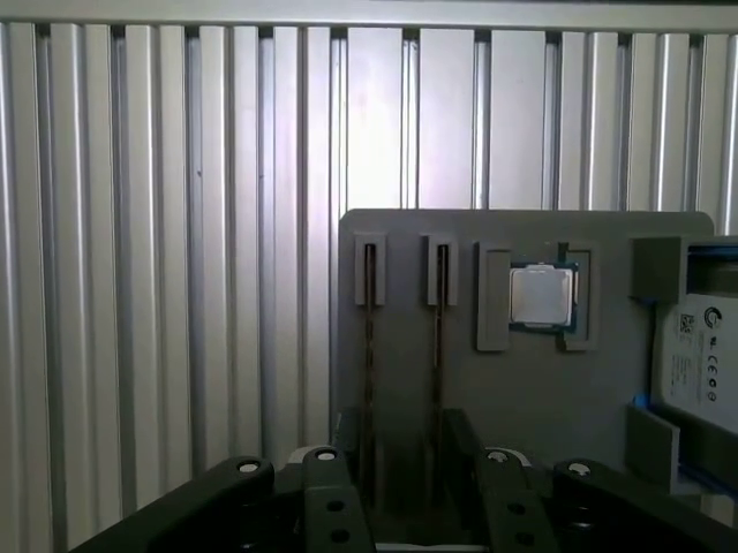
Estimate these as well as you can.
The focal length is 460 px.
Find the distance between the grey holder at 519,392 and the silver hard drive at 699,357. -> 3.4 in
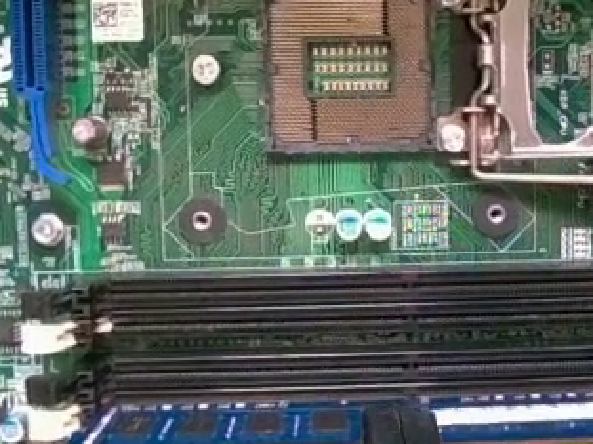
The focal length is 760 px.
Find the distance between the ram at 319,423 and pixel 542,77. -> 4.0 in
